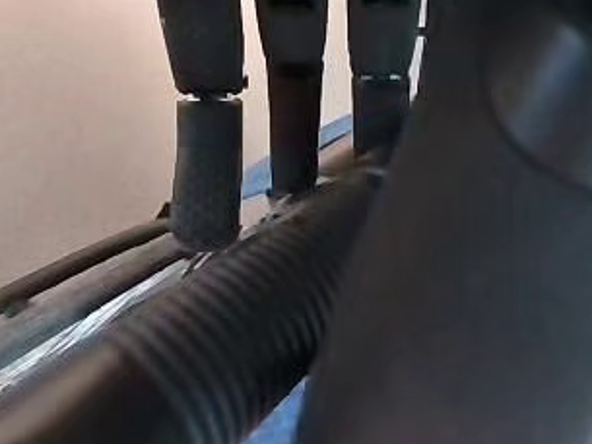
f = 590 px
point (226, 206) depth from viewpoint (cm): 16
point (472, 348) observed depth (cm): 7
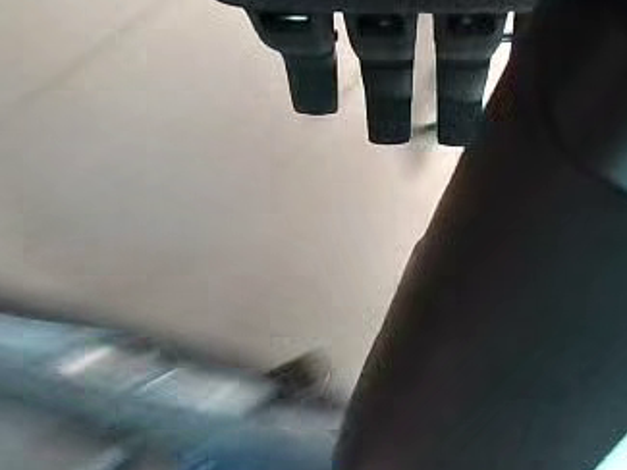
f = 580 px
point (429, 374) depth from viewpoint (cm): 7
point (406, 91) observed depth (cm): 16
